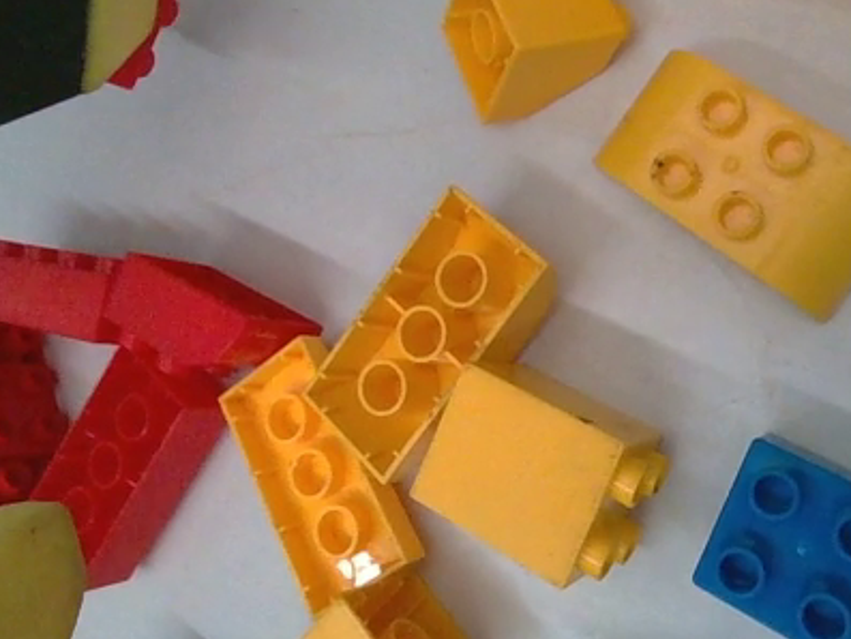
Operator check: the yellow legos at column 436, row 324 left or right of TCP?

Left, as far as I can tell.

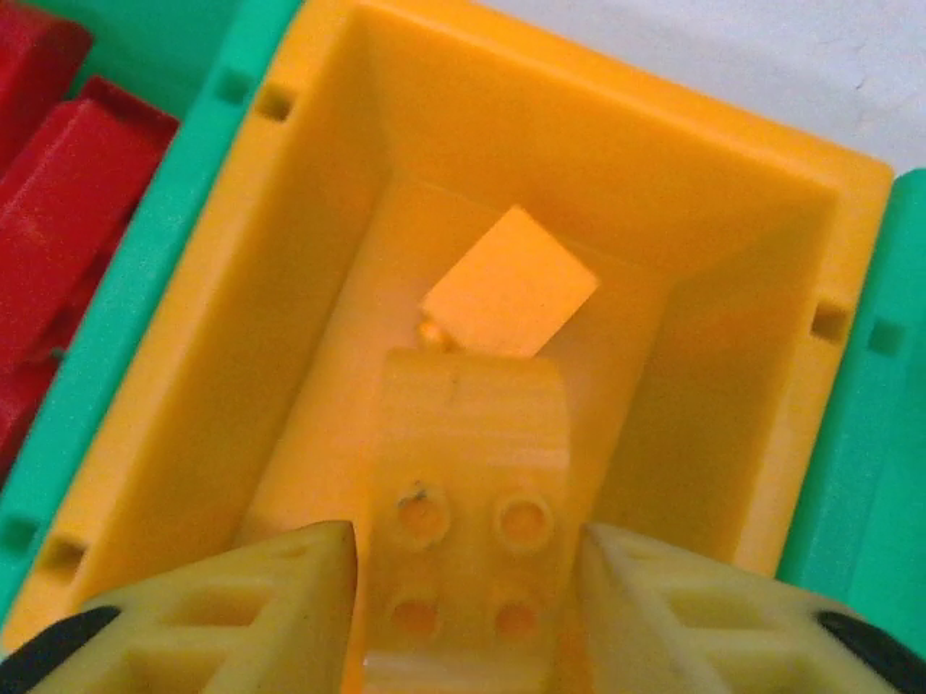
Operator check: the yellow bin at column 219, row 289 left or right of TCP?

Left, as far as I can tell.

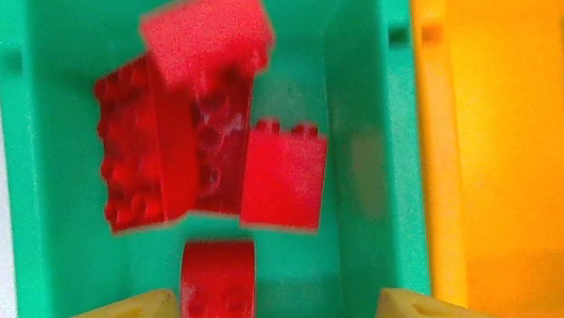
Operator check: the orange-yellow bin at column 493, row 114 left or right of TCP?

Right, as far as I can tell.

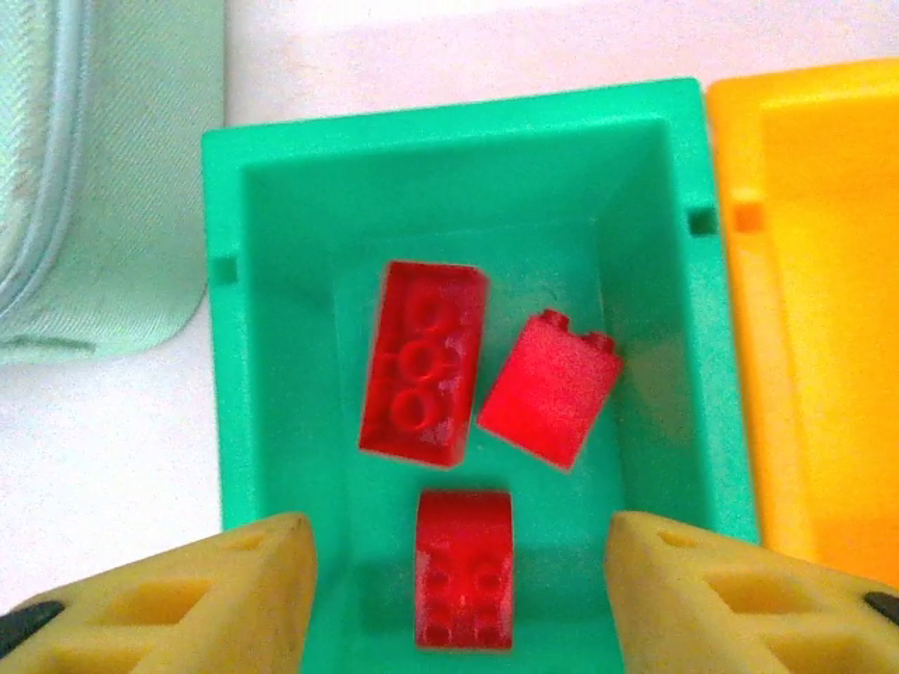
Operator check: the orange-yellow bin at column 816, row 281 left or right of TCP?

Right, as far as I can tell.

